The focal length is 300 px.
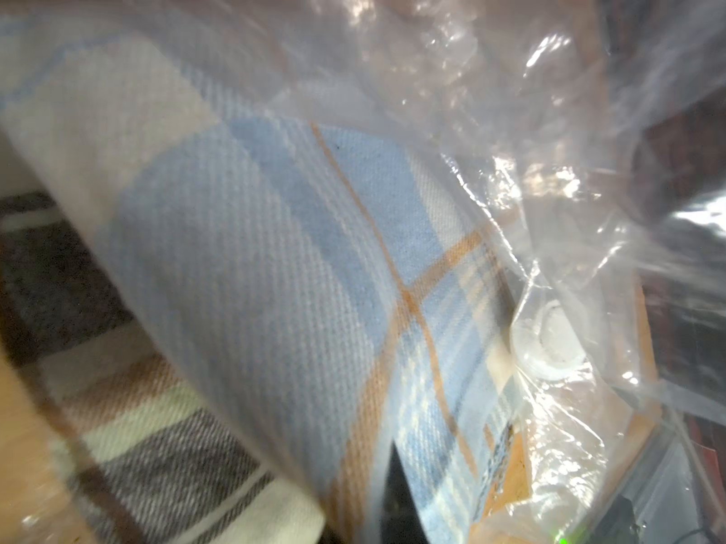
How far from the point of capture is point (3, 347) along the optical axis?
90mm

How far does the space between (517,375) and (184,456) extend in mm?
171

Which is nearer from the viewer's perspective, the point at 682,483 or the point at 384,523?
the point at 384,523

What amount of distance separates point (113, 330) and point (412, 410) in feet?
0.359

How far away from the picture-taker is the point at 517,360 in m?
0.180

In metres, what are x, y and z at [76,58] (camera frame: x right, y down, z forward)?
(-0.067, -0.047, 0.070)

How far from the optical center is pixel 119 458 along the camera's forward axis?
0.102m

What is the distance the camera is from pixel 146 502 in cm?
10.2

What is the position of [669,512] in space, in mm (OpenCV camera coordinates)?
(447, 329, 450)

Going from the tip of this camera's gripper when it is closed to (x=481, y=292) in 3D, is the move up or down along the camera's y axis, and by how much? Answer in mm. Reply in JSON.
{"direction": "up", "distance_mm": 40}

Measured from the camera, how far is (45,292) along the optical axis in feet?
0.317

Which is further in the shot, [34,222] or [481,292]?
[481,292]

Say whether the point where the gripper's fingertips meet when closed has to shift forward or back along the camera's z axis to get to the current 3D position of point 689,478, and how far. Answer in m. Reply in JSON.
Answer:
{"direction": "forward", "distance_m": 0.395}

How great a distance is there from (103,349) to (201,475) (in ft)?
0.176

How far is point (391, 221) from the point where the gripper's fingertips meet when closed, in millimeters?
74

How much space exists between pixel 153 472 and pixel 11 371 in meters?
0.052

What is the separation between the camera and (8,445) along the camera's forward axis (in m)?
0.088

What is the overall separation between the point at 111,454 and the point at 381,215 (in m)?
0.121

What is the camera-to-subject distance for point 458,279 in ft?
0.478

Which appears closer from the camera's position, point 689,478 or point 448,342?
point 448,342

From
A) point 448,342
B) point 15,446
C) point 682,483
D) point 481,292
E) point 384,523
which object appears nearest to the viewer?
point 384,523

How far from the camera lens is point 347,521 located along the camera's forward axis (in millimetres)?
63

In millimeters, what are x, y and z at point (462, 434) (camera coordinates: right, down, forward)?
(44, 68, 137)

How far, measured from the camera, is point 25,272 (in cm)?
9.3

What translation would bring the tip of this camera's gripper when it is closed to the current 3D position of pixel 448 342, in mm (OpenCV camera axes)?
(39, -21, 41)

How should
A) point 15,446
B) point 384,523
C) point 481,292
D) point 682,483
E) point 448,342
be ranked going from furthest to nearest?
point 682,483, point 481,292, point 448,342, point 15,446, point 384,523

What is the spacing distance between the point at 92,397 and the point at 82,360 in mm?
12
